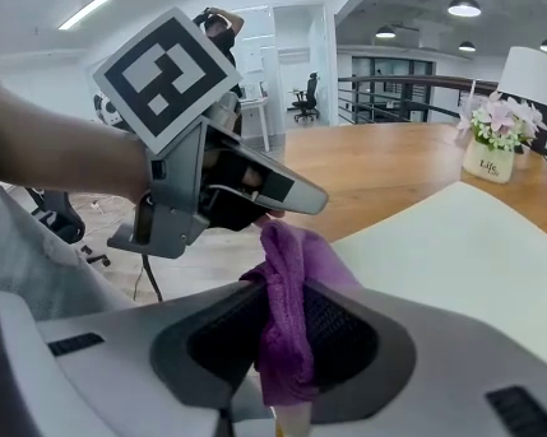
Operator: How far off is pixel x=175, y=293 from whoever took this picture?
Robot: ~3.8 feet
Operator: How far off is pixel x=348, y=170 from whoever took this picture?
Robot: ~1.4 feet
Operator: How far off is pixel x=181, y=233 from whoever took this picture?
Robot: ~0.5 feet
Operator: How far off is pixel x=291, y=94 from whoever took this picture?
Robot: ~13.8 feet
